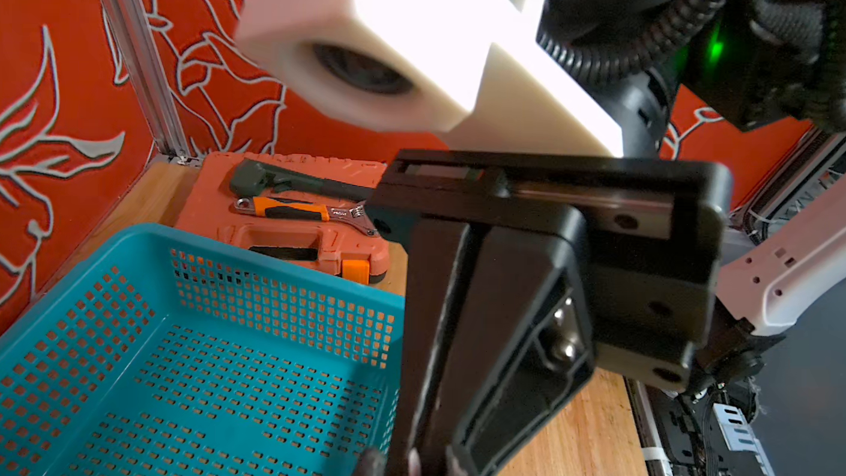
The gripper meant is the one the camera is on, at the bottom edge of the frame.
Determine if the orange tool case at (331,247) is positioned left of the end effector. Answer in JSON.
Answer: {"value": true}
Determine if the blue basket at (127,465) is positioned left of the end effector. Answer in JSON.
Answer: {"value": true}
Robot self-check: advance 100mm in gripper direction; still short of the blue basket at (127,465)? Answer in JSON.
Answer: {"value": true}
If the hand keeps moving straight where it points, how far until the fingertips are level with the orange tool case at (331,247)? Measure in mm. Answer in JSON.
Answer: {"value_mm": 388}
